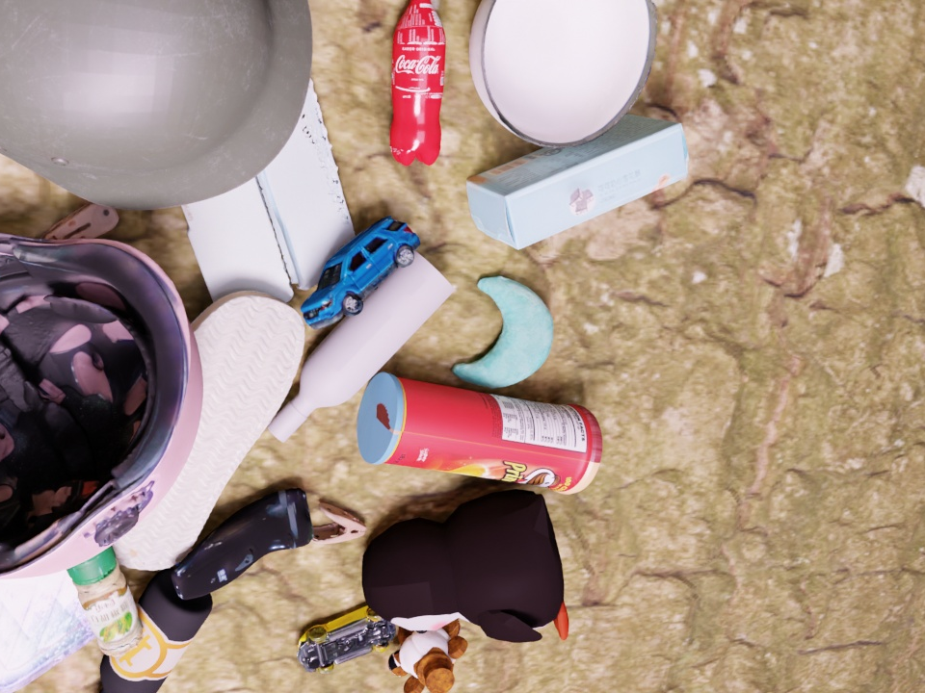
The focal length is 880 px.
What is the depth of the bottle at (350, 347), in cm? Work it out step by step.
Edge pixels: (435, 268), (273, 435)
Real span ≈ 20.0 cm
Span in pixels = √((435 − 273)² + (435 − 268)²) = 233 px
Depth = focal length × real span ÷ span in pixels = 880 × 20.0 ÷ 233 = 75.5 cm
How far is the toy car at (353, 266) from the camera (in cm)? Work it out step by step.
Edge pixels: (307, 324), (409, 226)
Real span ≈ 11.4 cm
Span in pixels = √((409 − 307)² + (324 − 226)²) = 141 px
Depth = focal length × real span ÷ span in pixels = 880 × 11.4 ÷ 141 = 71.1 cm
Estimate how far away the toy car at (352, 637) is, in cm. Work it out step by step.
Edge pixels: (297, 658), (393, 624)
Real span ≈ 10.2 cm
Span in pixels = √((393 − 297)² + (658 − 624)²) = 102 px
Depth = focal length × real span ÷ span in pixels = 880 × 10.2 ÷ 102 = 88.0 cm
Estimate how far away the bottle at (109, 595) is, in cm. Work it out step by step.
Edge pixels: (90, 558), (128, 650)
Real span ≈ 8.1 cm
Span in pixels = √((128 − 90)² + (650 − 558)²) = 100 px
Depth = focal length × real span ÷ span in pixels = 880 × 8.1 ÷ 100 = 71.3 cm
